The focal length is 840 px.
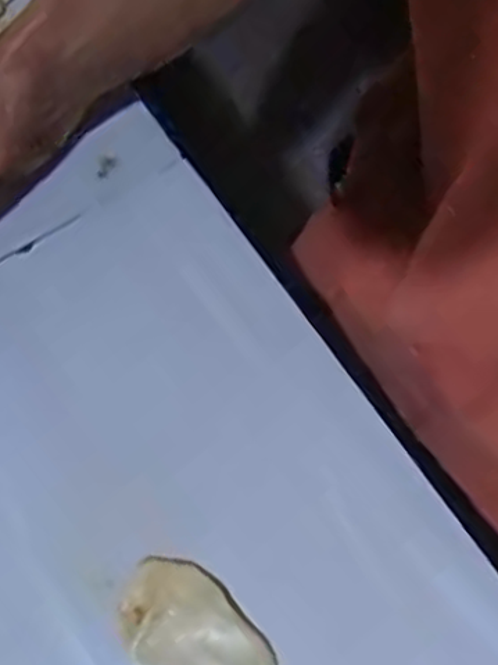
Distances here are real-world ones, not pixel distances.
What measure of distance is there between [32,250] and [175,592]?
0.200 metres

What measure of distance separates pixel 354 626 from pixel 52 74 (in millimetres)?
319

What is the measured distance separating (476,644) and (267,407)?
0.549ft

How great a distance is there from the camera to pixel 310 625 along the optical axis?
439mm

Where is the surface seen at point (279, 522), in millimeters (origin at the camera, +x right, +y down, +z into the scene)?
(17, 107, 458)

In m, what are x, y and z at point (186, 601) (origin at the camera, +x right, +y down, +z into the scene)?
(-0.029, 0.124, 0.372)

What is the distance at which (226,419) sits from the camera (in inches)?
18.30

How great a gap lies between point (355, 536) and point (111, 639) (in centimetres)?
14.4

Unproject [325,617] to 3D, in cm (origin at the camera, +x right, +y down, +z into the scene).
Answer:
(4.1, 15.5, 44.1)

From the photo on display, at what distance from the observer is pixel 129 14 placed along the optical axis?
419mm

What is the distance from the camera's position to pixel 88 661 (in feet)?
1.332

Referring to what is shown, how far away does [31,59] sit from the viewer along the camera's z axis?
0.405 m

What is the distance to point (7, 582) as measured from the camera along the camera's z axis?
1.352ft

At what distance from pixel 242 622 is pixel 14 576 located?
12.7cm

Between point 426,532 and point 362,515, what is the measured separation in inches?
1.40

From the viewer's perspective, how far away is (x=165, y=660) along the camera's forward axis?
0.363m

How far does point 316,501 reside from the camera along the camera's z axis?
18.20 inches

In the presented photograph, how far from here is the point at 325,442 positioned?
0.469 metres
